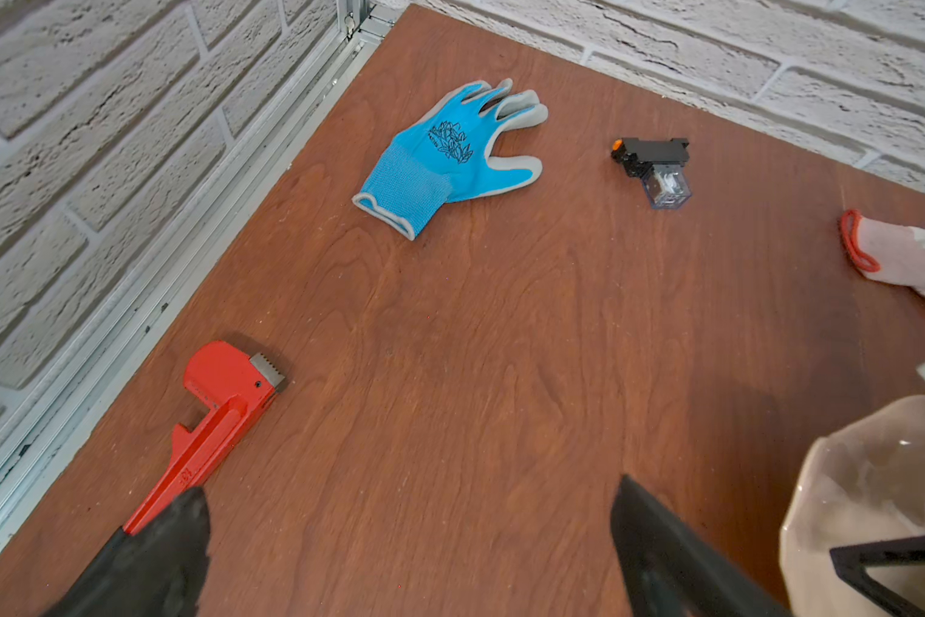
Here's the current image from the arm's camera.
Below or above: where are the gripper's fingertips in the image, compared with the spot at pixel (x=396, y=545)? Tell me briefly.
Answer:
The gripper's fingertips appear above the spot at pixel (x=396, y=545) in the image.
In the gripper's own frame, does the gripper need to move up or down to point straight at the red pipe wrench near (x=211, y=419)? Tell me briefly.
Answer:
It's down.
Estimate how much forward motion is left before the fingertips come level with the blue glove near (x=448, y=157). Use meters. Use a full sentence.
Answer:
Along the tool axis, the blue glove near (x=448, y=157) sits beyond the tool tip by 0.327 m.
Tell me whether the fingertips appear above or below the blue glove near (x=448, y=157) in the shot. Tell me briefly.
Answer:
In the shot, the fingertips are below the blue glove near (x=448, y=157).
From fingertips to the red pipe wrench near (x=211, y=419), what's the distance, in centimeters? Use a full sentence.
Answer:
The separation between the fingertips and the red pipe wrench near (x=211, y=419) measures 21.2 cm.
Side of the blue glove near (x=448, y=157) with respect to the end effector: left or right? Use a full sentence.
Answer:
With respect to the fingers, the blue glove near (x=448, y=157) is located on the right.
